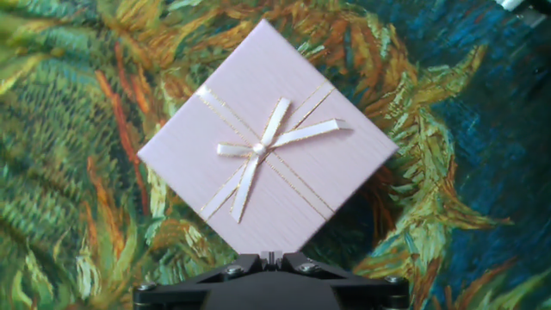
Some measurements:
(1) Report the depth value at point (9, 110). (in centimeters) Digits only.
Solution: 39.6
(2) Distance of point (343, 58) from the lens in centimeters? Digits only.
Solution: 37.7
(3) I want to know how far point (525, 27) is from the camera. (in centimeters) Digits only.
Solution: 35.9
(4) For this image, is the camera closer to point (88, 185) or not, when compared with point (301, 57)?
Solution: No
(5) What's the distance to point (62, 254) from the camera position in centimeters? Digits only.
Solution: 39.5
